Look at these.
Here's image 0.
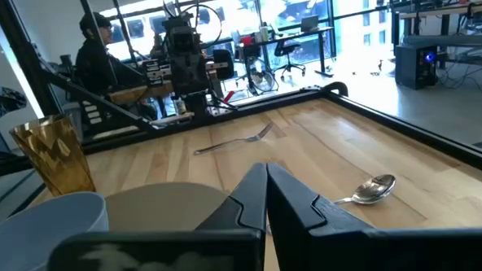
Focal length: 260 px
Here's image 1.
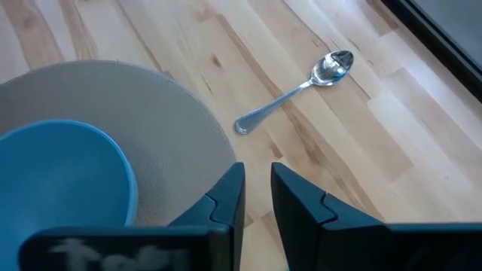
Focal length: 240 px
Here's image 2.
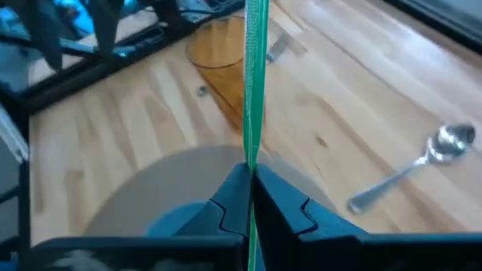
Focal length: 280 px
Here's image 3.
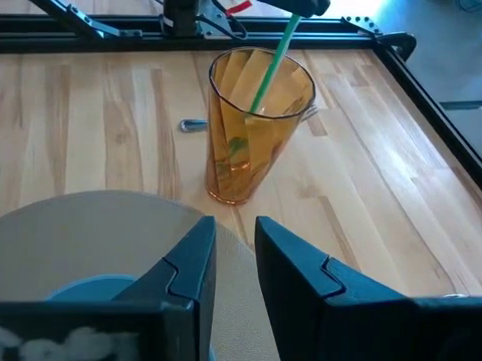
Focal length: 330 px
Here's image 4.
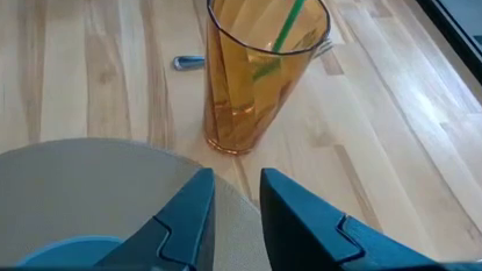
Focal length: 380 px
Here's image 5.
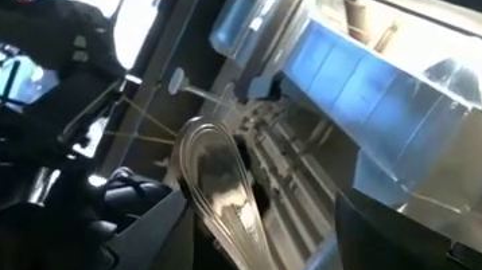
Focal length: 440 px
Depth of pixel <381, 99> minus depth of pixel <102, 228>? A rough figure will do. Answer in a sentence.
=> With pixel <102, 228> set to zero depth, pixel <381, 99> sits at 2.0 meters.
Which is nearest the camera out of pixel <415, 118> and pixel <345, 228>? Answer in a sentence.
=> In this photo, of pixel <415, 118> and pixel <345, 228>, the one closer to the camera is pixel <345, 228>.
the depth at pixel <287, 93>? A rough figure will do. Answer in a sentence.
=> Pixel <287, 93> lies at roughly 3.4 meters from the camera.
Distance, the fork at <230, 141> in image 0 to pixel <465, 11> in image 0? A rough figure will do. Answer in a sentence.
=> The segment joining the fork at <230, 141> in image 0 and pixel <465, 11> in image 0 has a length of 3.2 meters.
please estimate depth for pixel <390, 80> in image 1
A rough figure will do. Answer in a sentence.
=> In camera coordinates, pixel <390, 80> in image 1 has a depth of 0.3 meters.
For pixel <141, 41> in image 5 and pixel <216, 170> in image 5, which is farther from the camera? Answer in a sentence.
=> From the camera's viewpoint, the farther of pixel <141, 41> in image 5 and pixel <216, 170> in image 5 is pixel <141, 41> in image 5.
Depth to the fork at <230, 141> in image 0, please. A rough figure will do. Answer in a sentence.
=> The range from the camera to the fork at <230, 141> in image 0 is 0.6 meters.
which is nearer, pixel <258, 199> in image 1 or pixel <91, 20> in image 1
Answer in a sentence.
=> Comparing pixel <258, 199> in image 1 with pixel <91, 20> in image 1, the nearer to the camera is pixel <258, 199> in image 1.
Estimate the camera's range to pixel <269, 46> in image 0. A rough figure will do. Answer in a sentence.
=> Relative to the camera, pixel <269, 46> in image 0 sits at a depth of 4.4 meters.
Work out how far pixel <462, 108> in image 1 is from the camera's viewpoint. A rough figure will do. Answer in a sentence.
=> The z-distance from the camera to pixel <462, 108> in image 1 is 0.3 meters.
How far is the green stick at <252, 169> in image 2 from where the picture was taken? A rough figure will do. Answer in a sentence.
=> The green stick at <252, 169> in image 2 has a depth from the camera of 0.1 meters.
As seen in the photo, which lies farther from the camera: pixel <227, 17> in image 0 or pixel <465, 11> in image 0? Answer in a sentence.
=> Of pixel <227, 17> in image 0 and pixel <465, 11> in image 0, the more distant from the viewpoint is pixel <227, 17> in image 0.
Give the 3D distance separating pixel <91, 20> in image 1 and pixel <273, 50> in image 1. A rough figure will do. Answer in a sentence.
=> Between pixel <91, 20> in image 1 and pixel <273, 50> in image 1, the distance is 0.3 meters.
